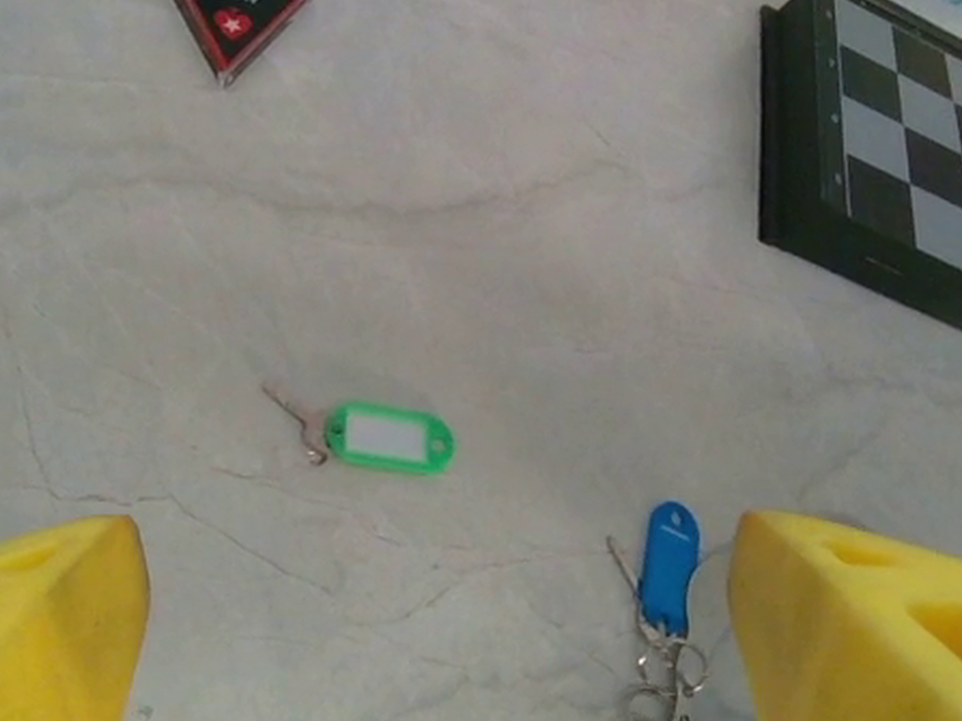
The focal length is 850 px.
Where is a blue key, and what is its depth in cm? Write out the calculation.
Position in the image: (674, 539)
Edges: (661, 626), (678, 505)
Size in pixels = √((678 − 661)² + (626 − 505)²) = 122 px
Physical size ≈ 4.6 cm
Distance from the camera = focal length × physical size / size in pixels = 850 × 4.6 / 122 = 32.0 cm
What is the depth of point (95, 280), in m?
0.292
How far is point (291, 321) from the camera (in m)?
0.311
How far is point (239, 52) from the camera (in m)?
0.351
